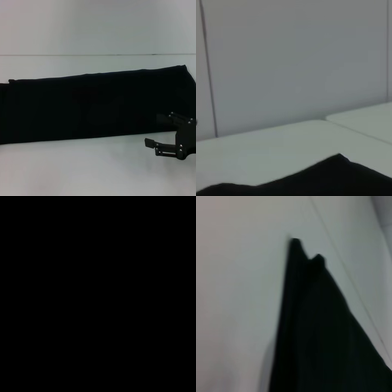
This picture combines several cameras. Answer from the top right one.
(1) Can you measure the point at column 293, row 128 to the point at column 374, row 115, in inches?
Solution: 6.5in
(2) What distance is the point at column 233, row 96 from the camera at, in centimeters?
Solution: 82.6cm
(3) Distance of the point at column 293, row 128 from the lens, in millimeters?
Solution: 837mm
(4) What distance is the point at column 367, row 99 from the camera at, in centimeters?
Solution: 96.7cm
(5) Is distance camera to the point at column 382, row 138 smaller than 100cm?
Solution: Yes
